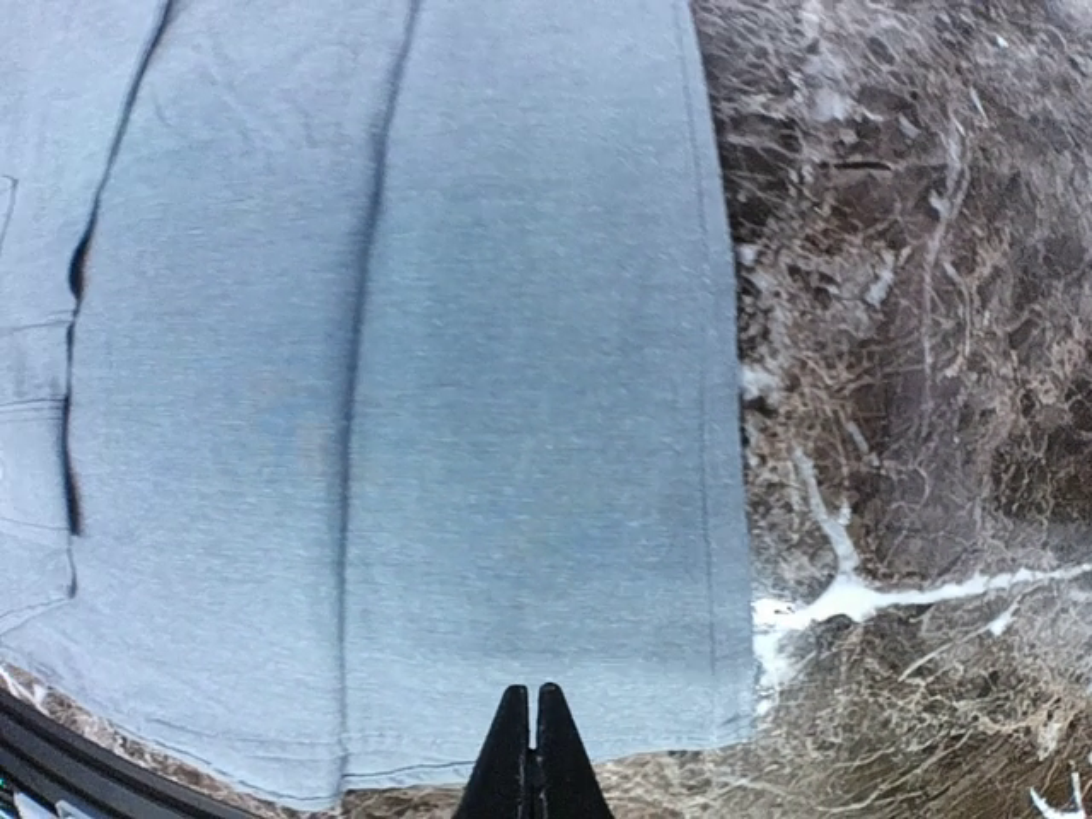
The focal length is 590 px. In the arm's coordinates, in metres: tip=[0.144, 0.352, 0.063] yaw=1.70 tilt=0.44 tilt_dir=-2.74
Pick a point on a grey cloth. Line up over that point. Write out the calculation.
Grey cloth: pixel (400, 379)
Going straight down, the gripper lands at: (558, 606)
Error right in the picture ≈ -0.041 m
Error up in the picture ≈ 0.059 m
Picture right, in the arm's axes = (cos(yaw), sin(yaw)) = (cos(1.70), sin(1.70)) = (-0.129, 0.992)
Picture up, in the arm's axes = (-sin(yaw), cos(yaw)) = (-0.992, -0.129)
Move = error right × picture right + error up × picture up = -0.041 × (-0.129, 0.992) + 0.059 × (-0.992, -0.129) = (-0.053, -0.048) m
Goal = tip + move = (0.144, 0.352) + (-0.053, -0.048) = (0.091, 0.304) m
Distance to move = √((-0.053)² + (-0.048)²) = 0.072 m
Lined up before the move (within 0.02 m)? 0.072 ≥ 0.02, so no
